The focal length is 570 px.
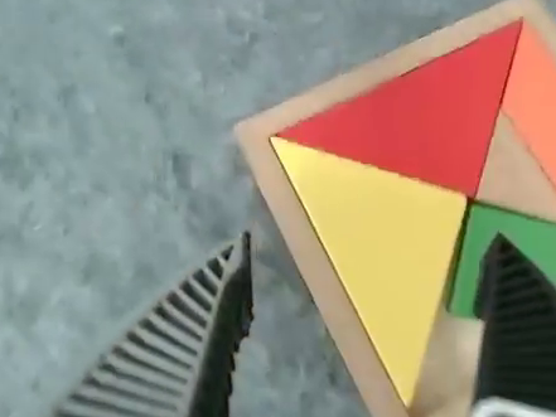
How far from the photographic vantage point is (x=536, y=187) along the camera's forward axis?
18.0 cm

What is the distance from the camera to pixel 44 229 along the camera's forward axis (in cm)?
20.2

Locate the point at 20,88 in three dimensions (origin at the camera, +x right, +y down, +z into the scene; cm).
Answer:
(-9.5, -4.5, 21.6)

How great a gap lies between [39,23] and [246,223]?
0.376 ft

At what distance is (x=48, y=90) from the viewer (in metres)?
0.215

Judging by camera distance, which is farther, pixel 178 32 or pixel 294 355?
pixel 178 32

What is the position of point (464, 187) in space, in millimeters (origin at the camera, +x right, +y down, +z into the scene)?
(61, -7, 182)

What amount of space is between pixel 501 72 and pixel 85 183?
0.150 m

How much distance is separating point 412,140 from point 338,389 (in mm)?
84

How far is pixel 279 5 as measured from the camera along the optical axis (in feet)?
0.703

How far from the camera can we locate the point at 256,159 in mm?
193

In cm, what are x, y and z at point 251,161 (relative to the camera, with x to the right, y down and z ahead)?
(-0.9, -1.6, 19.2)

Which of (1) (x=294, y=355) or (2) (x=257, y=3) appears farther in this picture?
(2) (x=257, y=3)

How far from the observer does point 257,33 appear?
0.212m

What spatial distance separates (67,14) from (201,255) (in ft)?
0.360

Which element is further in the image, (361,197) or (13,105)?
(13,105)

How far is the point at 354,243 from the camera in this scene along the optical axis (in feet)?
0.597

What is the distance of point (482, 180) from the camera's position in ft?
0.598

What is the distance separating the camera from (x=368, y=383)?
0.564 feet

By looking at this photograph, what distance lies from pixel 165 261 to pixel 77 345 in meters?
0.038

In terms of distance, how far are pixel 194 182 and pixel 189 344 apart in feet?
0.364
